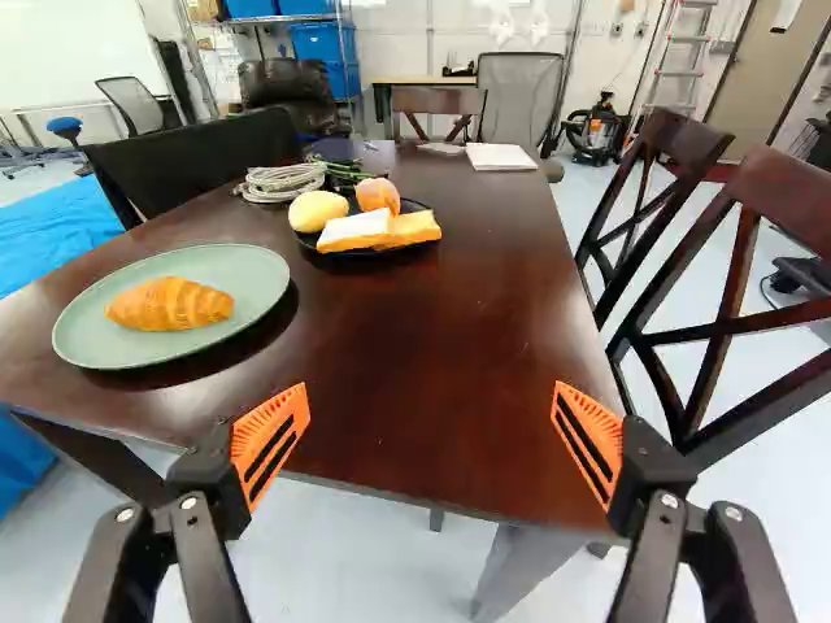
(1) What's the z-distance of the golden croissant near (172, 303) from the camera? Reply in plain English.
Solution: Depth: 13 inches.
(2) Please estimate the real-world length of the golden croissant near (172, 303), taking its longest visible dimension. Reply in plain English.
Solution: close to 5 inches
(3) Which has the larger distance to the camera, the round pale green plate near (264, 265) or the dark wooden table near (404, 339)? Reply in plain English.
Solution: The round pale green plate is farther.
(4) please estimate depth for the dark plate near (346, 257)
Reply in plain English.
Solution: It's roughly 18 inches from the lens.
